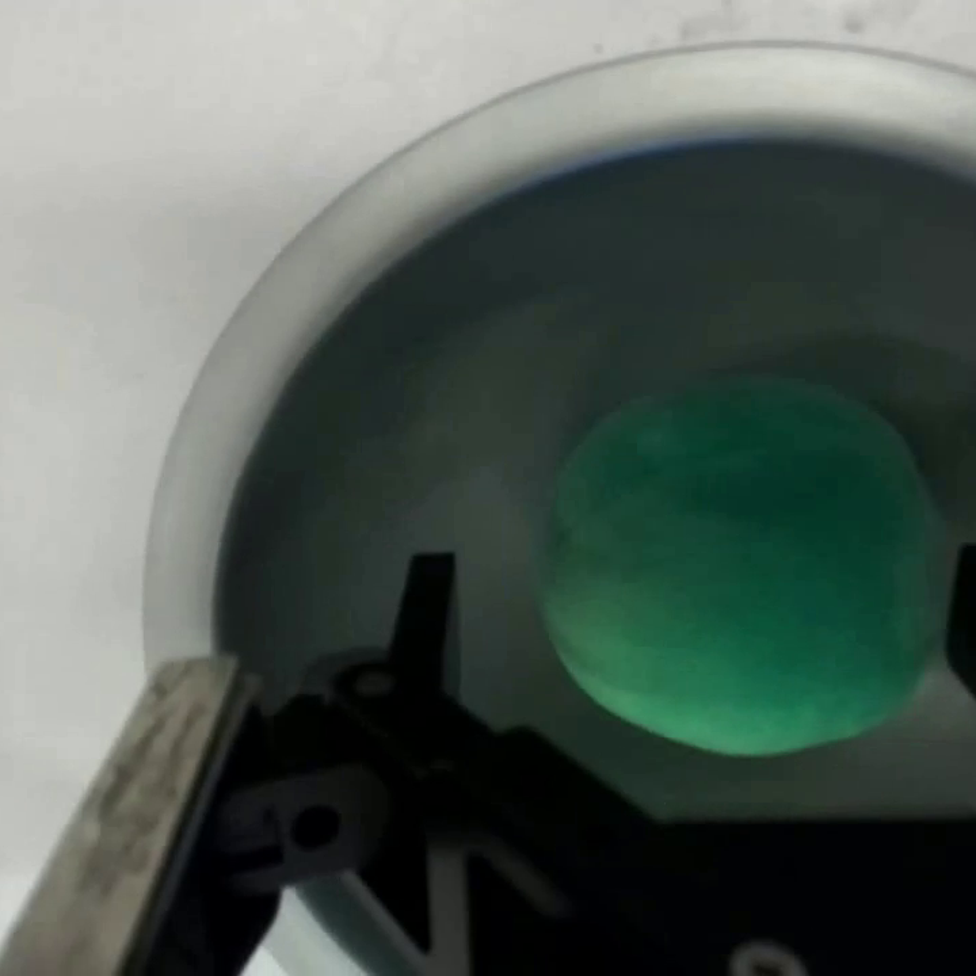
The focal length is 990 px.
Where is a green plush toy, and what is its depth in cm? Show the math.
Location: (744, 563)
Edges: (545, 553), (948, 579)
Size in pixels = sqrt((948 - 545)**2 + (579 - 553)**2) = 404 px
Physical size ~ 5.7 cm
Distance = focal length * physical size / size in pixels = 990 * 5.7 / 404 = 14.0 cm
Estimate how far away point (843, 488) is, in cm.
13.2
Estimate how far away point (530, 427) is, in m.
0.147
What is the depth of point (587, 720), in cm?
15.8
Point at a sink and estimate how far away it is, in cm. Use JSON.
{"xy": [778, 87], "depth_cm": 12.9}
